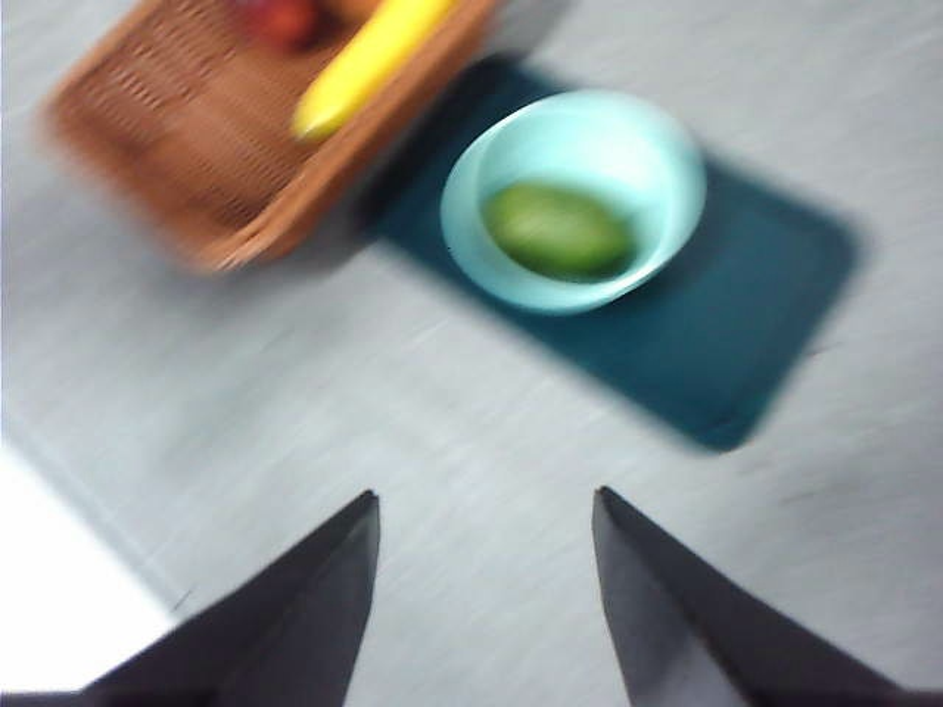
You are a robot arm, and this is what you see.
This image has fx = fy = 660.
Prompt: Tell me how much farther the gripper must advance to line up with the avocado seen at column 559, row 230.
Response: 0.241 m

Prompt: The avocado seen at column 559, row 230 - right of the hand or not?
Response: yep

